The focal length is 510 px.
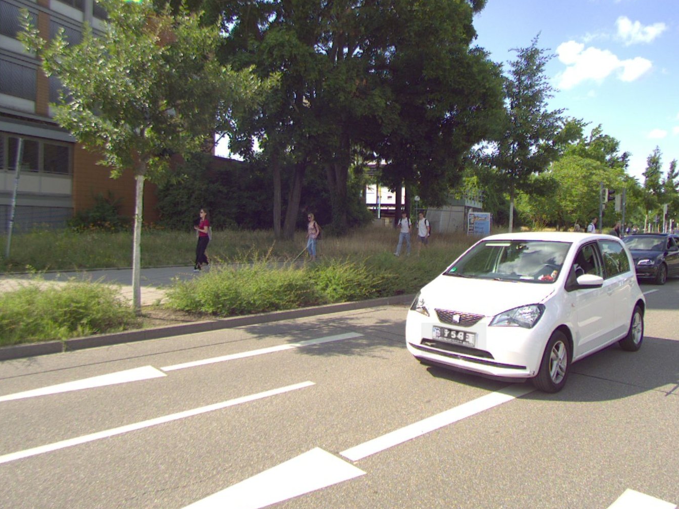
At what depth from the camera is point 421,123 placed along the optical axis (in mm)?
19277

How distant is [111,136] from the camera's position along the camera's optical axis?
756 centimetres

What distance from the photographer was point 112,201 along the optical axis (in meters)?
24.6

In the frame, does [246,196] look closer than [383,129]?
No

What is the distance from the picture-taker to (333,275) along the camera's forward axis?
32.8 ft

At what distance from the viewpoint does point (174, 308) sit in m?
8.46

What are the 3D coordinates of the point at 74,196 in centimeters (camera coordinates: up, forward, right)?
(256, 2311, -1212)

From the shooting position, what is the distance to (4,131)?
20423mm

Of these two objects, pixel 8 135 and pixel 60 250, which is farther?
pixel 8 135

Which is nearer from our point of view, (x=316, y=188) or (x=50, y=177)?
(x=50, y=177)

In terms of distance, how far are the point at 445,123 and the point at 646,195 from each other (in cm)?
1528

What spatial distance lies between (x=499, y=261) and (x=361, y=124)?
15658mm

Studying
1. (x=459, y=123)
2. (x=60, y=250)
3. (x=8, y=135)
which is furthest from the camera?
(x=8, y=135)

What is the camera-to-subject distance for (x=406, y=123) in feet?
62.1

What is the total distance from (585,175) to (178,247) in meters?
42.7

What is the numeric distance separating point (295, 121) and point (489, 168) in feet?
22.6

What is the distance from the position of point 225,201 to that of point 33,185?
31.2ft

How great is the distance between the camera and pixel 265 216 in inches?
1221

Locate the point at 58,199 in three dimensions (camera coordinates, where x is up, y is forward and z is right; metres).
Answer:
(2.38, 22.64, -12.60)

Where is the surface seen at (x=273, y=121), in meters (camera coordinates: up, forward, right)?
(4.41, 17.29, -2.26)

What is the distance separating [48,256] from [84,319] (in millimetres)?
8042

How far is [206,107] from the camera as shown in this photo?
24.7ft

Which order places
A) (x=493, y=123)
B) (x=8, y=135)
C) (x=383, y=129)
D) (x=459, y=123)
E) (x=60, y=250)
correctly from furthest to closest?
1. (x=8, y=135)
2. (x=459, y=123)
3. (x=383, y=129)
4. (x=493, y=123)
5. (x=60, y=250)
